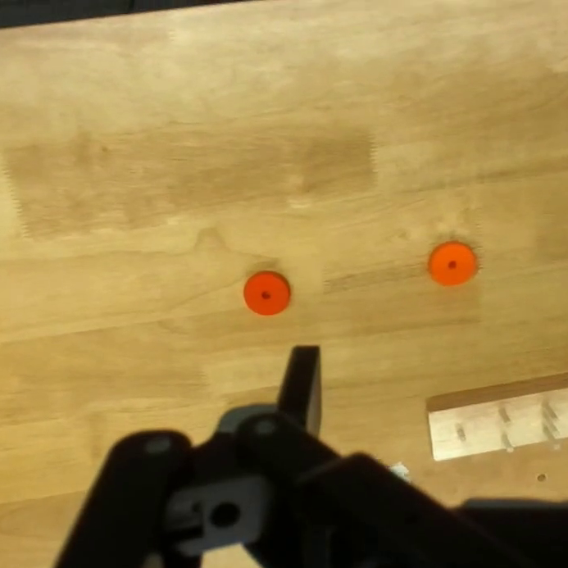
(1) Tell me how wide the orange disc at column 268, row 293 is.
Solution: Roughly 3.7 cm
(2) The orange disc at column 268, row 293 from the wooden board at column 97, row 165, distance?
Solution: Roughly 16.1 cm
